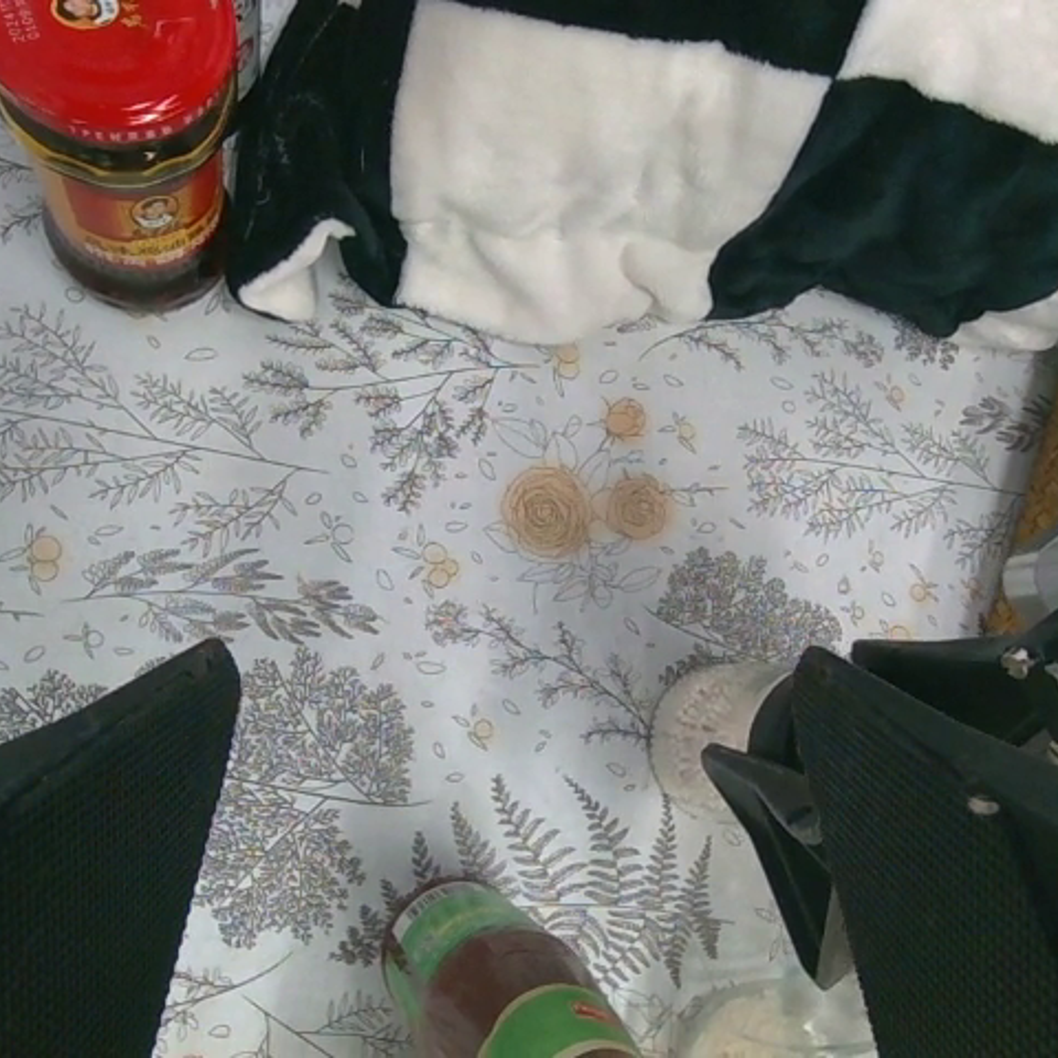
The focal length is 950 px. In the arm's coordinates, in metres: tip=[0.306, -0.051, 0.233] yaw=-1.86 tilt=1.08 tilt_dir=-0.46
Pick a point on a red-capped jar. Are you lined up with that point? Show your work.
Red-capped jar: pixel (109, 71)
Spot straight below the gripper: (348, 693)
Error right in the picture ≈ -0.081 m
Error up in the picture ≈ 0.151 m
Picture right, in the arm's axes = (cos(yaw), sin(yaw)) = (cos(-1.86), sin(-1.86)) = (-0.285, -0.958)
Picture up, in the arm's axes = (-sin(yaw), cos(yaw)) = (0.958, -0.285)
Move = error right · picture right + error up · picture up = -0.081 · (-0.285, -0.958) + 0.151 · (0.958, -0.285) = (0.168, 0.035) m
Goal = tip + move = (0.306, -0.051) + (0.168, 0.035) = (0.474, -0.016) m
Length of the move = √(0.168² + 0.035²) = 0.172 m
Lined up (within 0.02 m)? 0.172 ≥ 0.02, so no
